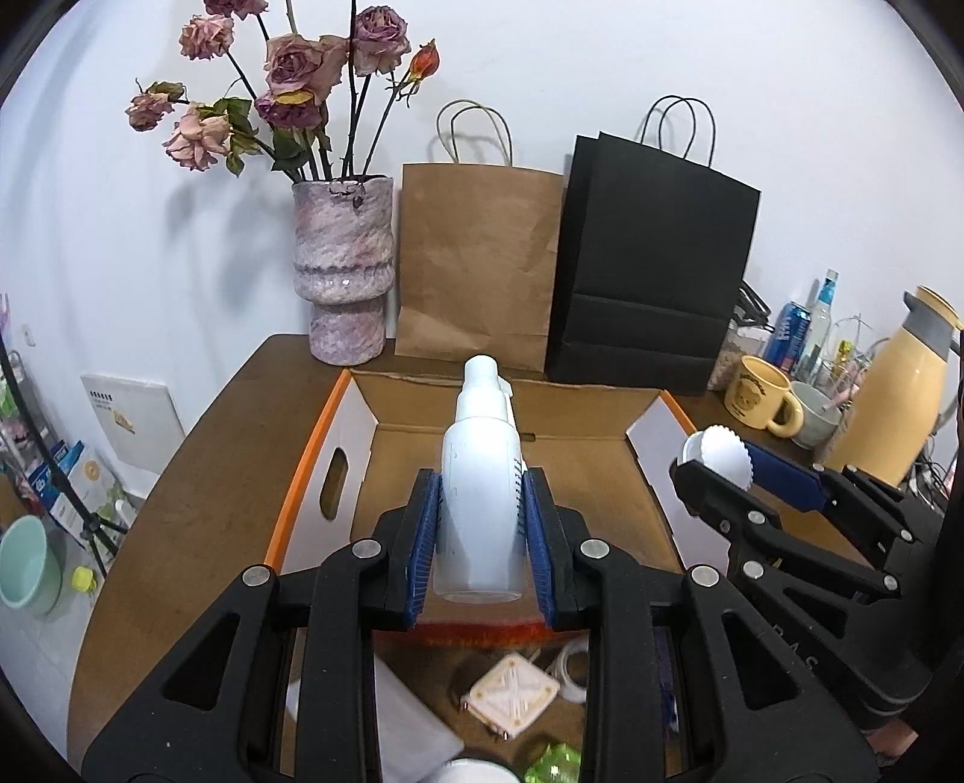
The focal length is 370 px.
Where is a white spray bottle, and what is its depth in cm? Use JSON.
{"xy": [480, 545], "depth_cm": 9.7}
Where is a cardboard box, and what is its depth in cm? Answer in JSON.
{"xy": [584, 436], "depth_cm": 38.9}
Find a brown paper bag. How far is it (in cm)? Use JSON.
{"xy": [476, 229], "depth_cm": 42.8}
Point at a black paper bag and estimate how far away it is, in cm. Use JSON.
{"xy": [657, 229], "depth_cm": 38.1}
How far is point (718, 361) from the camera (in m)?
0.489
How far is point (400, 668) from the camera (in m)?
0.177
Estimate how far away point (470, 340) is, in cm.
48.7
